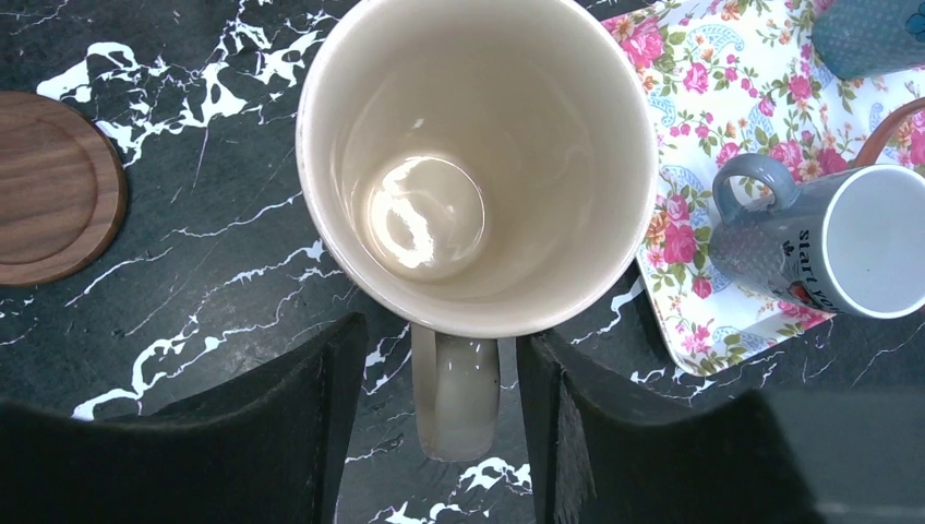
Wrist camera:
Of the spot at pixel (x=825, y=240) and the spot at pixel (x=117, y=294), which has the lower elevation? the spot at pixel (x=117, y=294)
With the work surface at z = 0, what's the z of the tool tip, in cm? 11.0 cm
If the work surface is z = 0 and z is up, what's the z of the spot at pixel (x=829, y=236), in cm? 9.0 cm
